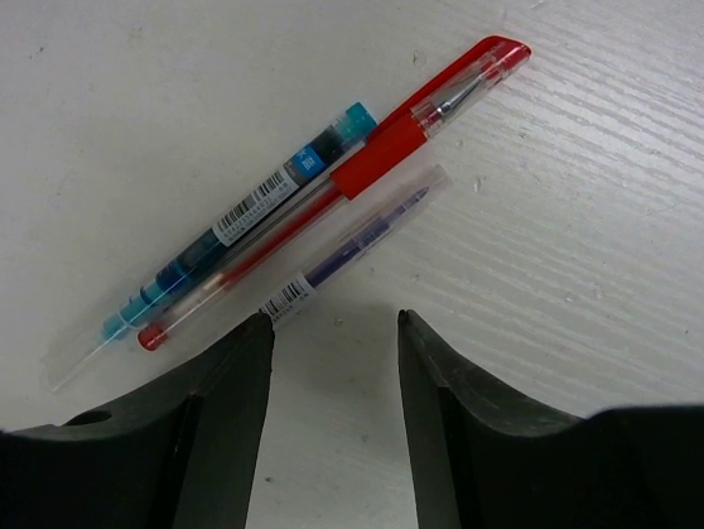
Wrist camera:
**Question:** Filling the blank in 'the teal pen @ [249, 215] is to the ___ of the red pen @ [376, 159]', which word makes it true, left or right?
**Answer:** left

**Question:** Would it be false to say the red pen @ [376, 159] is to the left of the teal pen @ [249, 215] from the camera's view?
**Answer:** yes

